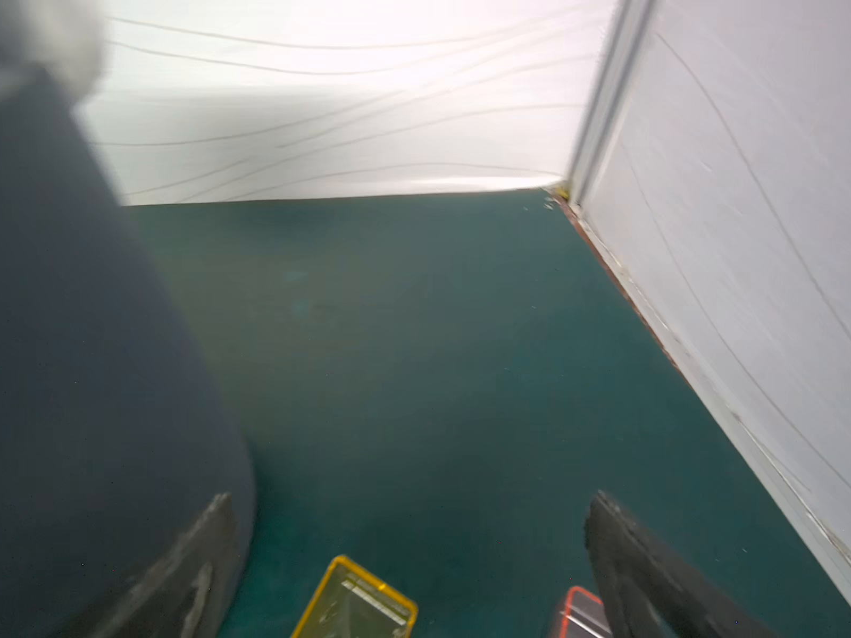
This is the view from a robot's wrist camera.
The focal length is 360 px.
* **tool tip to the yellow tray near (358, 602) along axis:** 3.2 centimeters
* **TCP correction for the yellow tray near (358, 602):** left by 2.4 centimeters, then down by 10.4 centimeters
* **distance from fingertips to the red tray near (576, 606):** 14.6 centimeters
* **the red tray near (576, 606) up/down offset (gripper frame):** down by 11.4 centimeters
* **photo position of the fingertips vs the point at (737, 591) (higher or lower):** higher
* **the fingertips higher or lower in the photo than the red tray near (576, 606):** higher
